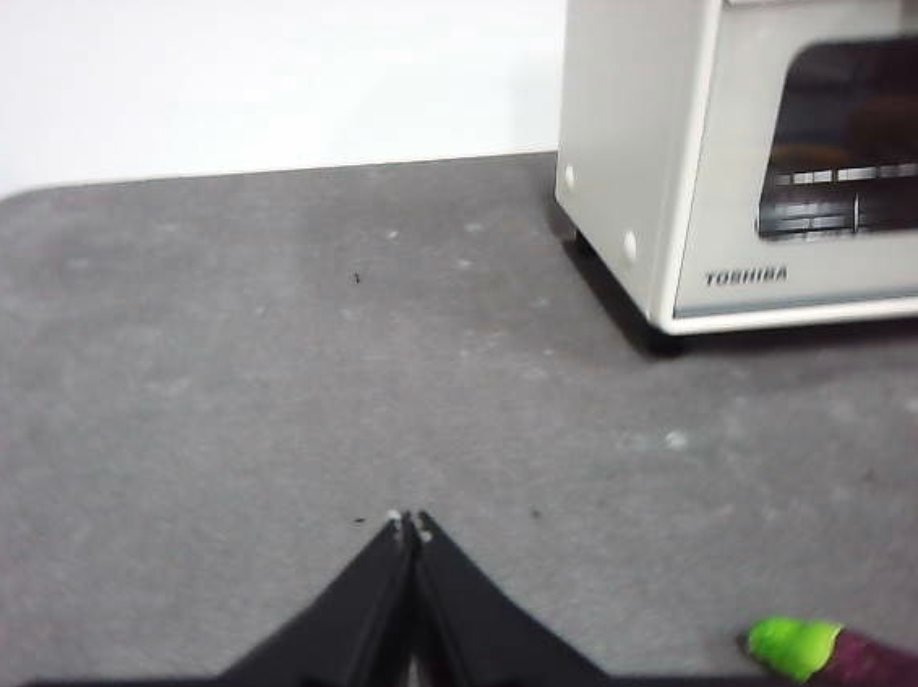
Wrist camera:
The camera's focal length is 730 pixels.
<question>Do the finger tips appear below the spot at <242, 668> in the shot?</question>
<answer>no</answer>
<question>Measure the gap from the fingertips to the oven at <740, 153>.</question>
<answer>~28.8 cm</answer>
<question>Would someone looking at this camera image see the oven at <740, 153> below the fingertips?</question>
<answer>no</answer>
